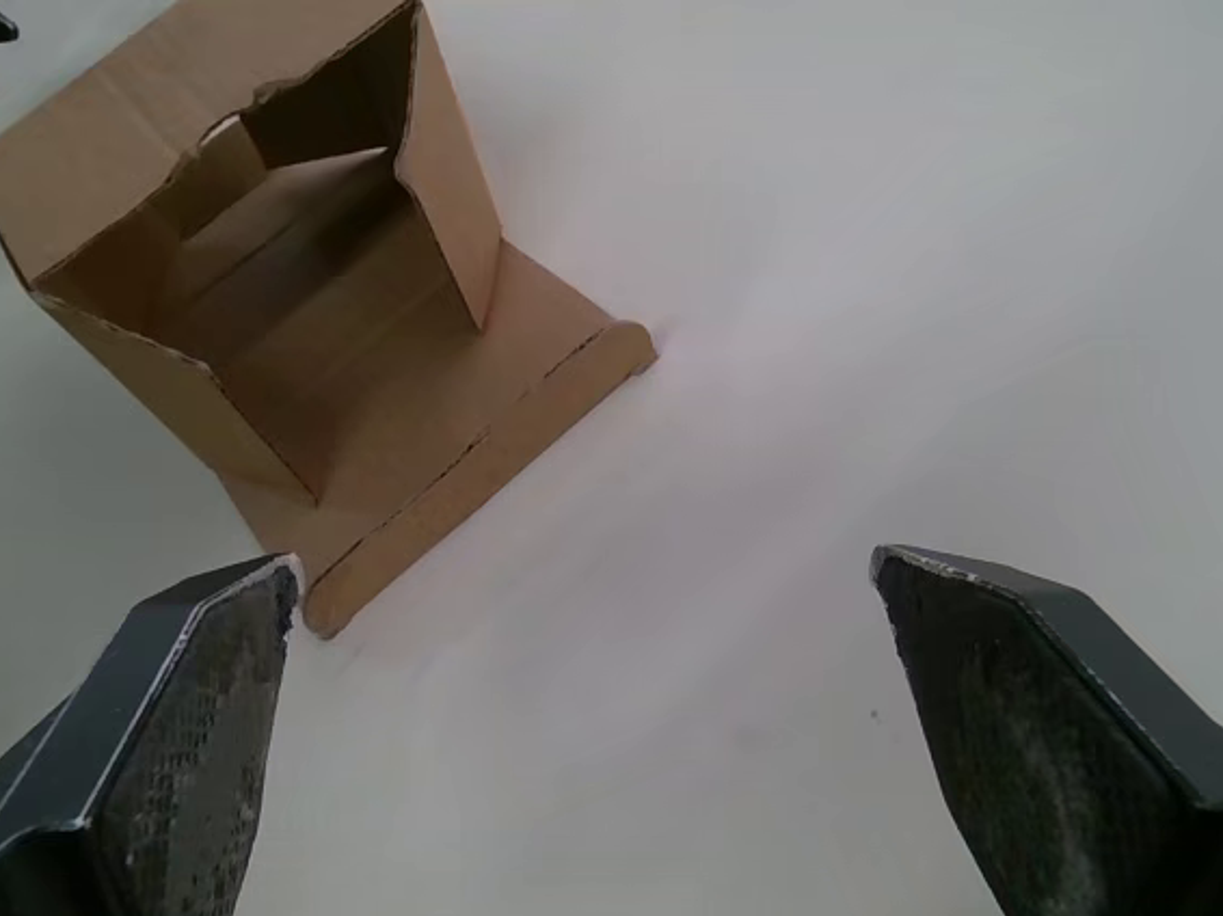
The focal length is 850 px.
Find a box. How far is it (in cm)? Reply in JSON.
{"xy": [247, 210], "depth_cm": 26.3}
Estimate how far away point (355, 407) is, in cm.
20.9
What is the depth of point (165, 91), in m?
0.187
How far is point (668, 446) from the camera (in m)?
0.178
